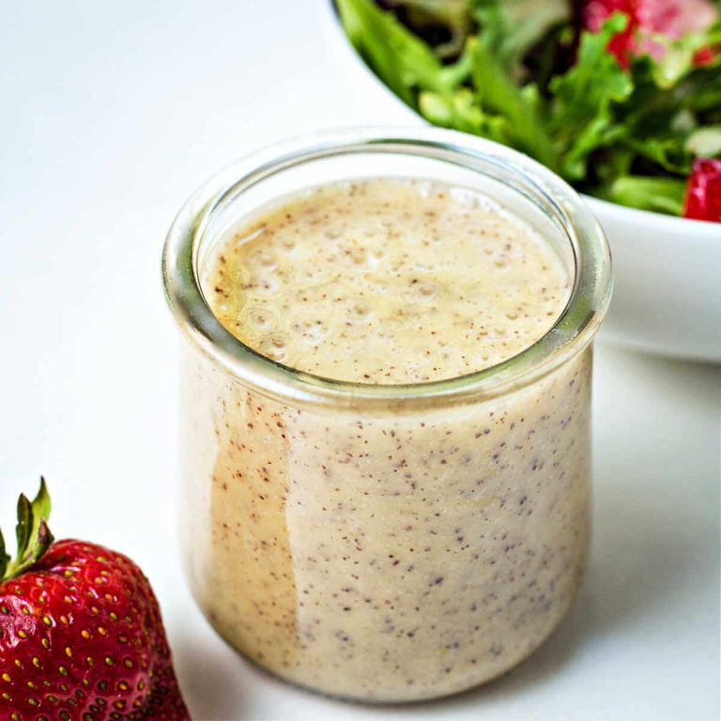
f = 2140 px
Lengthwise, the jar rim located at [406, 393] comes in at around 7.2 cm.
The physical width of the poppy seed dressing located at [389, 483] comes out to 6.7 cm.
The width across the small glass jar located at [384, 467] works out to 6.6 cm.
